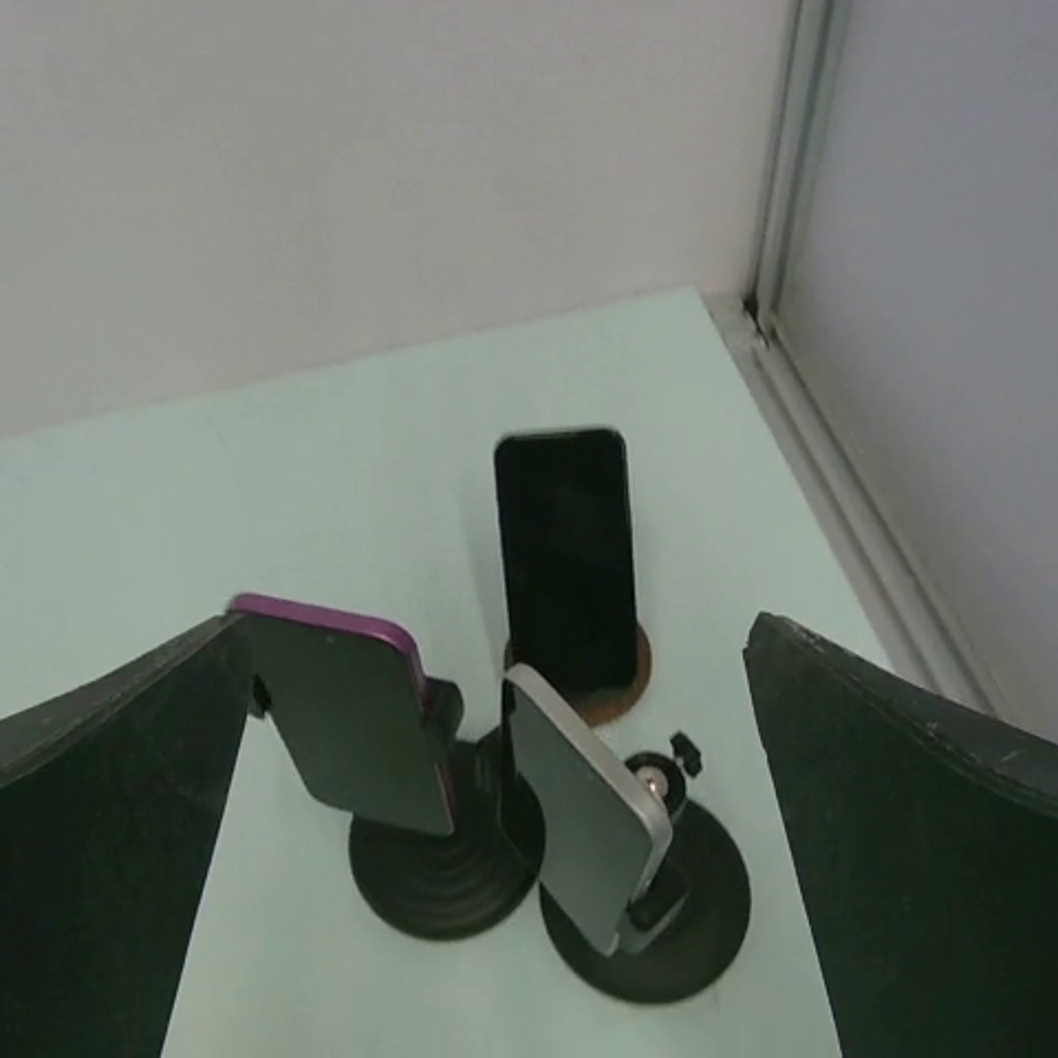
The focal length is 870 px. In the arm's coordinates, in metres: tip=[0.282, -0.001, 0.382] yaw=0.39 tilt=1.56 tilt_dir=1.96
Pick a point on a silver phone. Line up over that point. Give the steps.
Silver phone: at (609, 827)
Going straight down, the gripper lands at: (595, 1009)
Offset right in the picture ≈ 0.016 m
Offset up in the picture ≈ 0.014 m
Picture right, in the arm's axes = (cos(yaw), sin(yaw)) = (cos(0.39), sin(0.39)) = (0.925, 0.380)
Picture up, in the arm's axes = (-sin(yaw), cos(yaw)) = (-0.380, 0.925)
Move = offset right × picture right + offset up × picture up = 0.016 × (0.925, 0.380) + 0.014 × (-0.380, 0.925) = (0.009, 0.019) m
Goal = tip + move = (0.282, -0.001) + (0.009, 0.019) = (0.291, 0.018) m
Distance to move = √(0.009² + 0.019²) = 0.021 m
Lined up already (within 0.02 m)? 0.021 ≥ 0.02, so no
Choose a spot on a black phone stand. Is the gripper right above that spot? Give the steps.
Black phone stand: at (446, 887)
Going straight down, the gripper lands at: (595, 1009)
Offset right in the picture ≈ -0.076 m
Offset up in the picture ≈ 0.058 m
Picture right, in the arm's axes = (cos(yaw), sin(yaw)) = (cos(0.39), sin(0.39)) = (0.925, 0.380)
Picture up, in the arm's axes = (-sin(yaw), cos(yaw)) = (-0.380, 0.925)
Move = offset right × picture right + offset up × picture up = -0.076 × (0.925, 0.380) + 0.058 × (-0.380, 0.925) = (-0.092, 0.025) m
Goal = tip + move = (0.282, -0.001) + (-0.092, 0.025) = (0.190, 0.024) m
Distance to move = √((-0.092)² + 0.025²) = 0.095 m
Lined up (within 0.02 m)? 0.095 ≥ 0.02, so no
